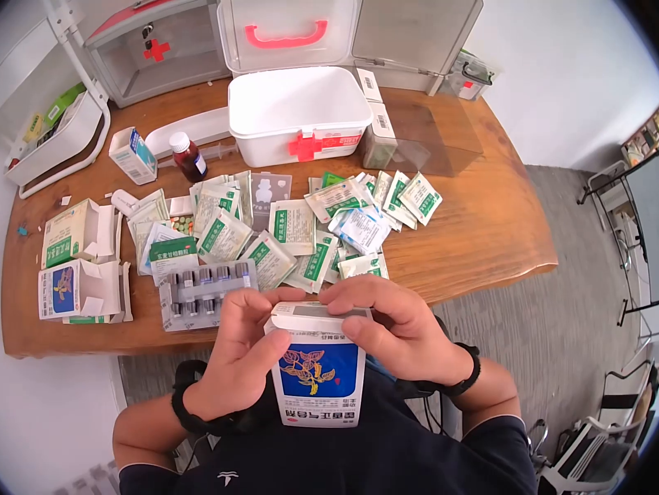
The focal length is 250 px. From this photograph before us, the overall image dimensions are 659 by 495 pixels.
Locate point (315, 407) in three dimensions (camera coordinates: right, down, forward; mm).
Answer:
(-11, 167, 225)

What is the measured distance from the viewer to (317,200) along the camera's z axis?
368 millimetres

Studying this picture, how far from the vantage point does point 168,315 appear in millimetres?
300

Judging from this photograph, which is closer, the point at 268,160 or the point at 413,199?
the point at 268,160

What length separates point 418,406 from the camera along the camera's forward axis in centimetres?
95.0

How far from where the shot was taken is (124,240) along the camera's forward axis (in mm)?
335

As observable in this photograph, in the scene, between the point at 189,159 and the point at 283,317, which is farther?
the point at 189,159

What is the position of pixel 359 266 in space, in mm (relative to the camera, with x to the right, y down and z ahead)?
(43, 27, 363)

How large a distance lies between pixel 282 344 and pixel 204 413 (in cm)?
11.6

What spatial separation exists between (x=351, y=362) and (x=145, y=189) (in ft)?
1.470

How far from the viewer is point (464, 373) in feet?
0.694

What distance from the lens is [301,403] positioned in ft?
0.735

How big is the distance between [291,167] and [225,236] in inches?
6.64

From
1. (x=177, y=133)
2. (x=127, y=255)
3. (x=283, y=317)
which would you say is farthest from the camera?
(x=127, y=255)

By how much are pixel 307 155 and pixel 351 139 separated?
0.244 feet

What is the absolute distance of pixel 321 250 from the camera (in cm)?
35.0

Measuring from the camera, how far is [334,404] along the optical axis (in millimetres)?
224

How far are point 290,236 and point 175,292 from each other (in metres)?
0.182

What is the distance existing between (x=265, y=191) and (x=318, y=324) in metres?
0.251

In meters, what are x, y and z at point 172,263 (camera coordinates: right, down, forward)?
(-0.235, 0.024, 0.327)

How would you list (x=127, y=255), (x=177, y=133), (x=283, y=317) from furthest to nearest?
(x=127, y=255) > (x=177, y=133) > (x=283, y=317)

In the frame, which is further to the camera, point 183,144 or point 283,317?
point 183,144

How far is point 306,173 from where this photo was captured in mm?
418
